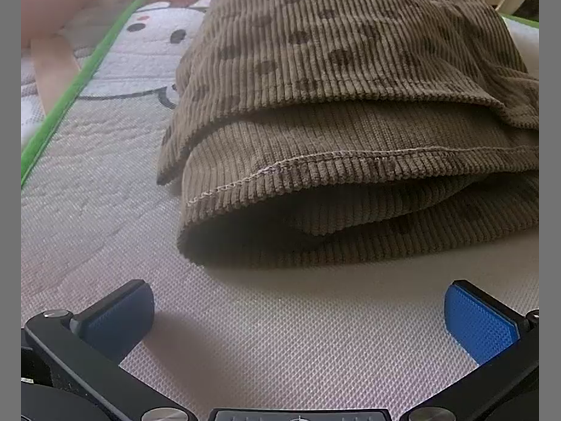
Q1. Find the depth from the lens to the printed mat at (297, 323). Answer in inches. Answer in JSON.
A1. {"answer_in": 6.0}

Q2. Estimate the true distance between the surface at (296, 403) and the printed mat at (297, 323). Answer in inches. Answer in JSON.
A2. {"answer_in": 1.2}

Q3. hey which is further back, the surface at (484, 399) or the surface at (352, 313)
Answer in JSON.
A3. {"answer": "surface at (352, 313)"}

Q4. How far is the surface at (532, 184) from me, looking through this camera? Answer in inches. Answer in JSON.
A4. {"answer_in": 7.1}

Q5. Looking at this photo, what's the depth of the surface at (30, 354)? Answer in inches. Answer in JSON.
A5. {"answer_in": 3.4}

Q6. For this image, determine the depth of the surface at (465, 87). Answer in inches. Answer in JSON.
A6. {"answer_in": 7.2}

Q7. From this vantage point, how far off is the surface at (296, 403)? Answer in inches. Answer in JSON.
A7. {"answer_in": 5.1}

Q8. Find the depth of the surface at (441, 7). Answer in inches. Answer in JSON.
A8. {"answer_in": 9.4}

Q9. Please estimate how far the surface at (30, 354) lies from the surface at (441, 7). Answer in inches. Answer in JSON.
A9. {"answer_in": 10.3}

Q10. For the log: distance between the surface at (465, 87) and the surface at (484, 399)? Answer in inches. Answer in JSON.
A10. {"answer_in": 6.0}

